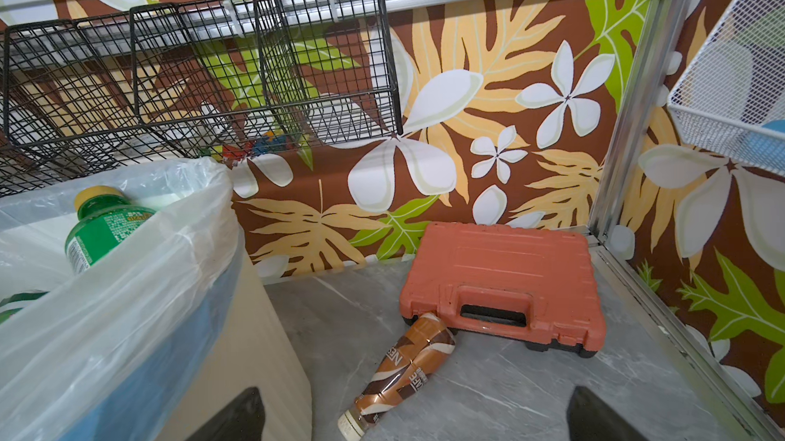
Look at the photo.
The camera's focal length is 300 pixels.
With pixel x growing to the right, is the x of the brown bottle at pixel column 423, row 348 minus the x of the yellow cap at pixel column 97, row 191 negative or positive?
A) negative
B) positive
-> B
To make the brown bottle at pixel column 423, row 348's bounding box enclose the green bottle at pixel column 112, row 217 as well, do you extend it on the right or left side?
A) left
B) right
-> A
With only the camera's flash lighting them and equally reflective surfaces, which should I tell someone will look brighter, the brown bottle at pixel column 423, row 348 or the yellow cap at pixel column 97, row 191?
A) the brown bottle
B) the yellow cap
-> B
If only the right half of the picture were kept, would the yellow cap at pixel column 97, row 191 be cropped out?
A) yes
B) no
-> A
